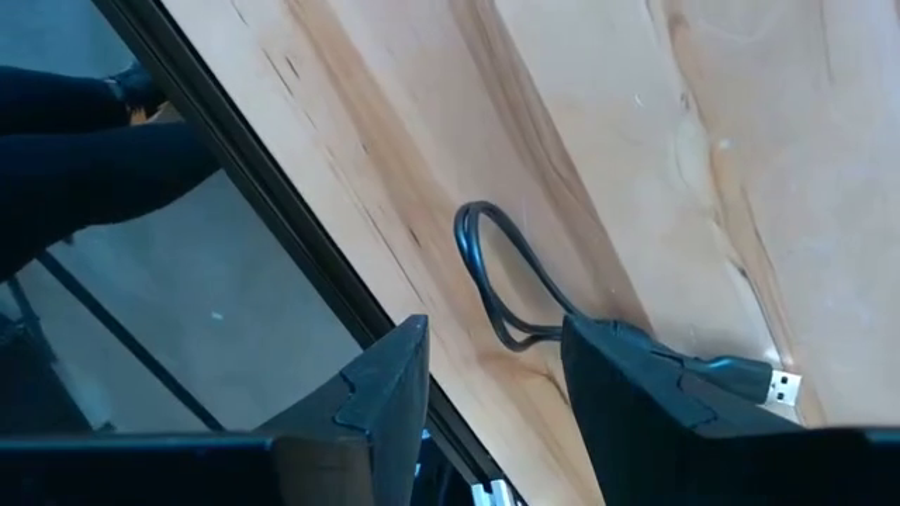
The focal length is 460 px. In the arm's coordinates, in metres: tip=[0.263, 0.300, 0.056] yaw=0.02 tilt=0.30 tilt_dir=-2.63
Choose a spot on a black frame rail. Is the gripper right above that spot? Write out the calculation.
Black frame rail: pixel (342, 281)
Where the gripper would land: (537, 215)
Offset right in the image ≈ -0.082 m
Offset up in the image ≈ -0.039 m
Image right, in the arm's axes = (cos(yaw), sin(yaw)) = (cos(0.02), sin(0.02)) = (1.000, 0.020)
Image up, in the arm's axes = (-sin(yaw), cos(yaw)) = (-0.020, 1.000)
Move = offset right × image right + offset up × image up = -0.082 × (1.000, 0.020) + (-0.039) × (-0.020, 1.000) = (-0.081, -0.041) m
Goal = tip + move = (0.263, 0.300) + (-0.081, -0.041) = (0.182, 0.259) m
Distance to move = √((-0.081)² + (-0.041)²) = 0.091 m
Lined up (within 0.02 m)? 0.091 ≥ 0.02, so no
